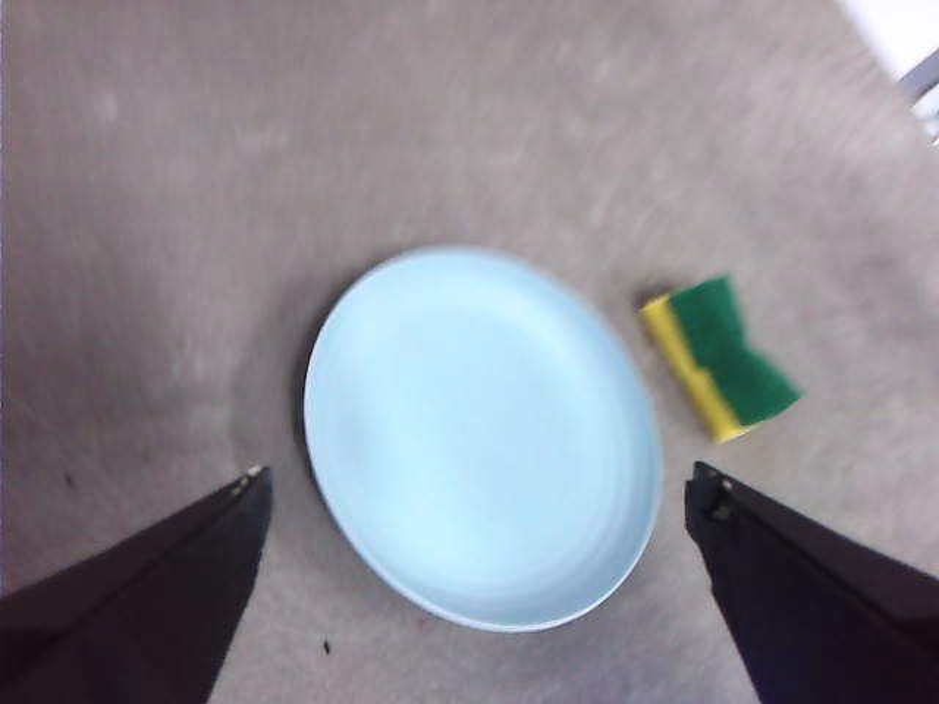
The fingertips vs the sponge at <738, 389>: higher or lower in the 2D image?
Lower.
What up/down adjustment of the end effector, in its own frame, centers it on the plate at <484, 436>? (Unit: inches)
Down 3.8 in.
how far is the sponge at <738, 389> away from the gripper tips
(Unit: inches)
About 13.8 in.
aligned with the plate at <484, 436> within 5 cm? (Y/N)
N.
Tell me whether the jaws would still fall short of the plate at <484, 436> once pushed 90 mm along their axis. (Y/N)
Y.
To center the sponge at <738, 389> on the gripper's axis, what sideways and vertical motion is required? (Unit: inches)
Right 6.5 in and down 4.0 in.
